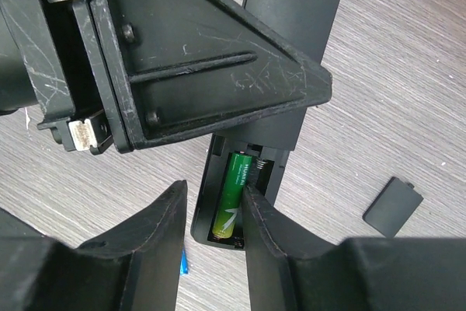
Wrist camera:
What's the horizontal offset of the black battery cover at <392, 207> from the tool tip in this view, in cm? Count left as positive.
-18.3
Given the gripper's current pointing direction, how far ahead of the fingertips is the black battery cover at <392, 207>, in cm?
7.8
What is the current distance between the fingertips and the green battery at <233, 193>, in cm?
1.3
